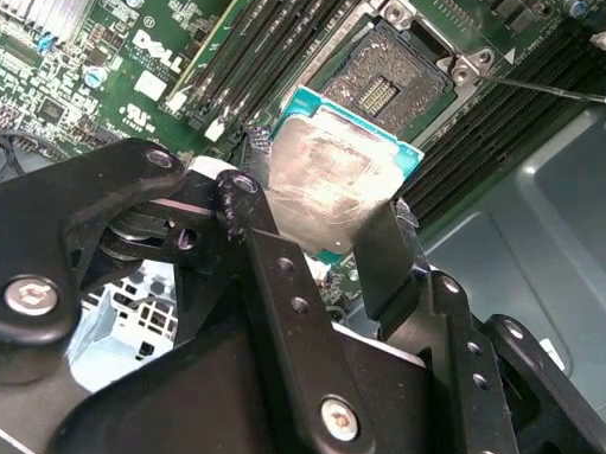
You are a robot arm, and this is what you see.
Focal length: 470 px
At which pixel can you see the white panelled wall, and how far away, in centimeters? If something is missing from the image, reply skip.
skip

